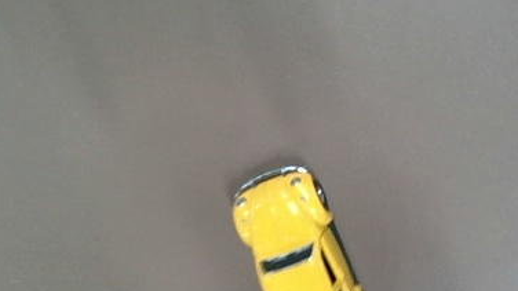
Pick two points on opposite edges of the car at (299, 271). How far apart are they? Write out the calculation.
Physical size: about 4.9 cm
Edges: (262, 287), (346, 253)
Size in pixels = sqrt((346 - 262)^2 + (287 - 253)^2) = 91 px
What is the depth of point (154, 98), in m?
0.28
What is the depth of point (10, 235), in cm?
31.7
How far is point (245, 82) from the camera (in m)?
0.27
